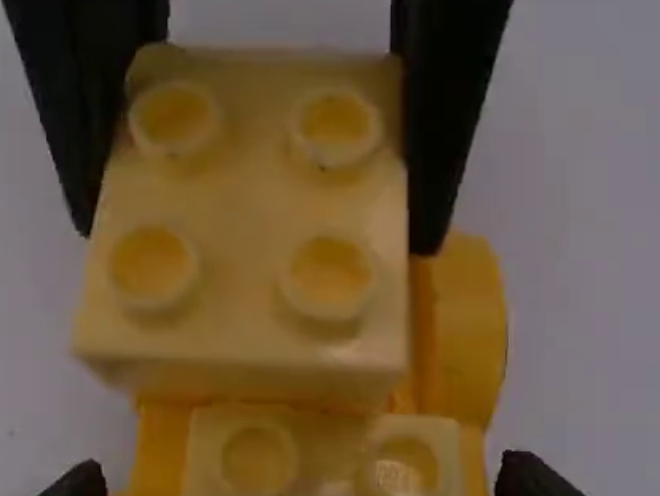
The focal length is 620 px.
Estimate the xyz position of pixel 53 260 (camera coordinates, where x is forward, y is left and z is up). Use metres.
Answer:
(0.130, 0.059, -0.003)

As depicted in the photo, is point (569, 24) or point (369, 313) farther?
point (569, 24)

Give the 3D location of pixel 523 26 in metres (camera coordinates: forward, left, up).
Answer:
(0.193, -0.058, 0.067)

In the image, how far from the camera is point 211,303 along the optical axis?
6.3 cm

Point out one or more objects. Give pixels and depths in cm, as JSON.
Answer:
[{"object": "pale yellow square block", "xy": [244, 305], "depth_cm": 6.3}]

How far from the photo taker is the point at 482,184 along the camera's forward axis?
153 mm

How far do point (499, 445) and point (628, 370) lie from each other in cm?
3.3

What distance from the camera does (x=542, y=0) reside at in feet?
0.662

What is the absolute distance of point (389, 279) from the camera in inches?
2.56

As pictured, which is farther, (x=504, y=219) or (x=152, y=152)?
(x=504, y=219)

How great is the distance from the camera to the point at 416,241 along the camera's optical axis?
0.077 metres

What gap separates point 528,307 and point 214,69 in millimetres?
87

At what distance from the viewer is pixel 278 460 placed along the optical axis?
0.226 feet

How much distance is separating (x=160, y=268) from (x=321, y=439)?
27mm

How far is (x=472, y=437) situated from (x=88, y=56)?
0.067 metres

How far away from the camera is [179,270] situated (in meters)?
0.065

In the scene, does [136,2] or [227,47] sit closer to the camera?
[136,2]

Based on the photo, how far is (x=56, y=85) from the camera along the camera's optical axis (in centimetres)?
6.4
